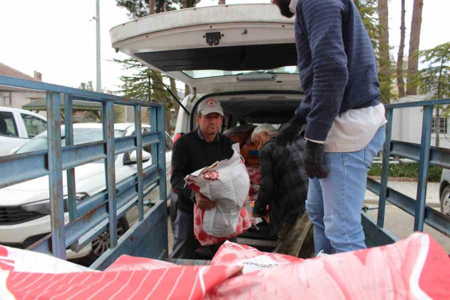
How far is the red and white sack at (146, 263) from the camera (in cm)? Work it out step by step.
Opposite edges: (105, 268), (178, 265)
Physical span ≈ 35.0 cm
Span in the image = √((178 − 105)² + (268 − 265)²) = 73 px
Focal length ≈ 330 px
Distance = focal length × physical span / span in the image = 330 × 35.0 / 73 = 158.2 cm
